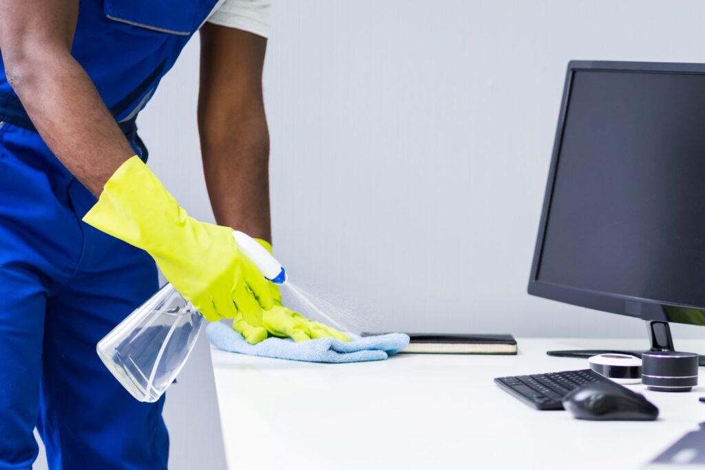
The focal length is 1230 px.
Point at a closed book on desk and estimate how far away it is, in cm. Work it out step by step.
Pixel: (460, 344)
Edge pixels: (362, 335), (516, 345)
Span in the image = sqrt((516 - 362)**2 + (345 - 335)**2) = 154 px
Real span ~ 20.6 cm
Distance = focal length * real span / span in the image = 1230 * 20.6 / 154 = 164.5 cm
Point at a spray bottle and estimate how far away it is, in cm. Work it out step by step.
Pixel: (166, 332)
Edge pixels: (116, 377), (264, 248)
Span in the image = sqrt((264 - 116)**2 + (377 - 248)**2) = 196 px
Real span ~ 21.8 cm
Distance = focal length * real span / span in the image = 1230 * 21.8 / 196 = 136.8 cm
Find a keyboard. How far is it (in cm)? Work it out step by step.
Pixel: (548, 387)
Edge pixels: (501, 388), (621, 385)
Span in the image = sqrt((621 - 501)**2 + (388 - 385)**2) = 120 px
Real span ~ 12.9 cm
Distance = focal length * real span / span in the image = 1230 * 12.9 / 120 = 132.2 cm
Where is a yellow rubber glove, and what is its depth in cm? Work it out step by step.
Pixel: (182, 246)
Edge pixels: (107, 182), (261, 312)
Span in the image = sqrt((261 - 107)**2 + (312 - 182)**2) = 202 px
Real span ~ 22.2 cm
Distance = focal length * real span / span in the image = 1230 * 22.2 / 202 = 135.2 cm
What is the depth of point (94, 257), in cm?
152.8
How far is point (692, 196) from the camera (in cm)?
151.9
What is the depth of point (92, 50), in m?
1.515
